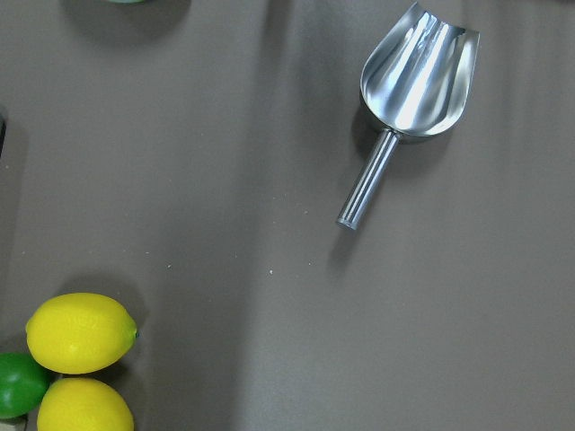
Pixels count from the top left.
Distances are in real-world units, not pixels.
The segment joining pixel (416,224) and pixel (173,220) has a length of 23.5 centimetres.
In this image, the depth of pixel (52,170) is roughly 40.9 centimetres.
Along the camera's viewing axis, pixel (406,378) is 38.7 centimetres out.
Pixel (218,120) and pixel (499,162) are 27.9 centimetres apart.
The actual distance between pixel (271,106) and pixel (52,170) is close to 22.5 centimetres.
Judging by eye, pixel (173,220) is 40.3 centimetres from the camera.
